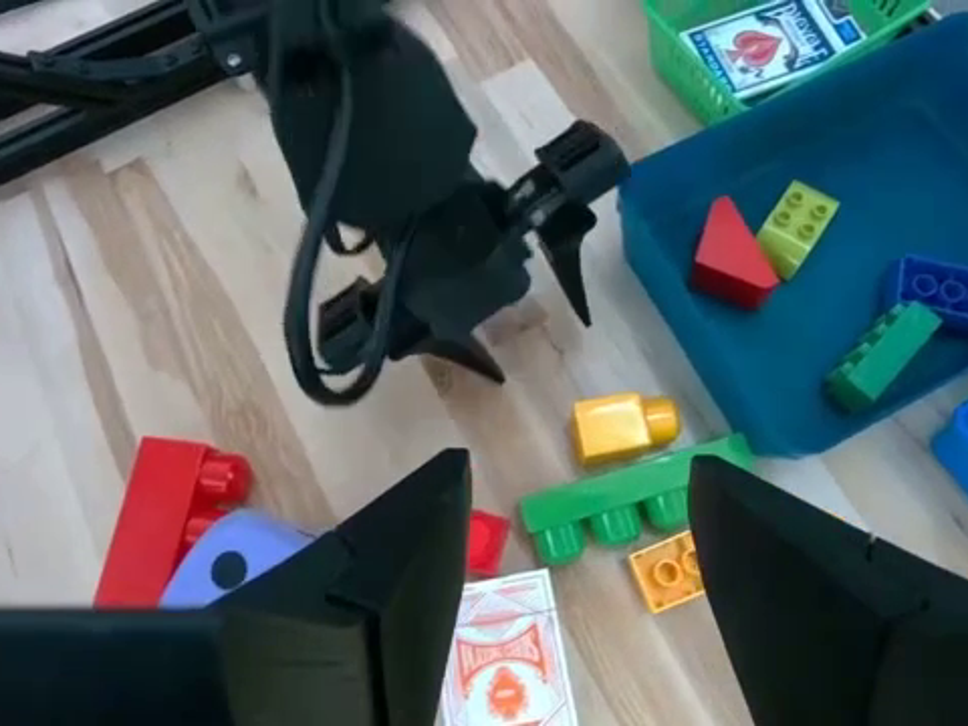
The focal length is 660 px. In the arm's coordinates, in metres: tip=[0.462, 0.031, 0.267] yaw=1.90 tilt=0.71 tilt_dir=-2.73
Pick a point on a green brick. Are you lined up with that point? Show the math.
Green brick: pixel (902, 331)
Where the gripper would land, going straight down: (569, 564)
Gap right in the picture ≈ 0.189 m
Gap up in the picture ≈ 0.124 m
Picture right, in the arm's axes = (cos(yaw), sin(yaw)) = (cos(1.90), sin(1.90)) = (-0.323, 0.946)
Picture up, in the arm's axes = (-sin(yaw), cos(yaw)) = (-0.946, -0.323)
Move = gap right × picture right + gap up × picture up = 0.189 × (-0.323, 0.946) + 0.124 × (-0.946, -0.323) = (-0.178, 0.139) m
Target = tip + move = (0.462, 0.031) + (-0.178, 0.139) = (0.284, 0.170) m
Length of the move = √((-0.178)² + 0.139²) = 0.226 m
Lined up (within 0.02 m)? 0.226 ≥ 0.02, so no
